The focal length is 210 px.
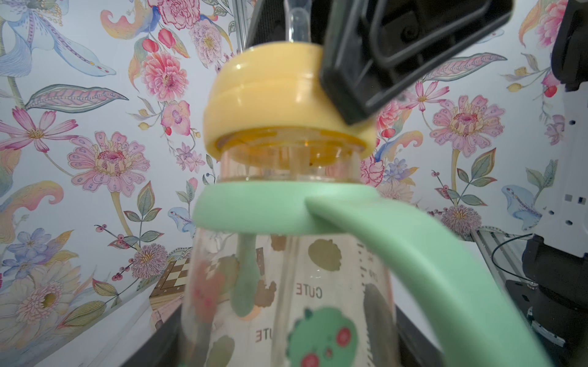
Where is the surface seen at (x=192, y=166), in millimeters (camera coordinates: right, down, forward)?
(-315, -37, 656)

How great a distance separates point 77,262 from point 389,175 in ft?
2.678

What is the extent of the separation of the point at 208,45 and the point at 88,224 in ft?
1.924

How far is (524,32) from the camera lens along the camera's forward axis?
0.456 m

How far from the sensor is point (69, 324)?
1.368ft

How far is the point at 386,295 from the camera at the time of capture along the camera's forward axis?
6.3cm

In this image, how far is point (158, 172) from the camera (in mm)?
568

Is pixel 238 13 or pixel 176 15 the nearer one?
pixel 176 15

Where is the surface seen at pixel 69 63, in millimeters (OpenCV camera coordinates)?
(-446, -218, 413)

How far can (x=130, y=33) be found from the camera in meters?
0.498

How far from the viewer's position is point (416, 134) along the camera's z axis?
1.972ft

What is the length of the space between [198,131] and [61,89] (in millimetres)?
304

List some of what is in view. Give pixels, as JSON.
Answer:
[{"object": "mint-green collar", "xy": [255, 210]}, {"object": "clear bottle", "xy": [285, 286]}, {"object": "yellow nipple ring", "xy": [271, 101]}]

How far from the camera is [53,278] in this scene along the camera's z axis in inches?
15.72

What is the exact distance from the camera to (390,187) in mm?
669

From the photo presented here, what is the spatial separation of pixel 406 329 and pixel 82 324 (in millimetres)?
646

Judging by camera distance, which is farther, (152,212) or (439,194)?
(439,194)

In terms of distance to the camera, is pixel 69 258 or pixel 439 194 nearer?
pixel 69 258
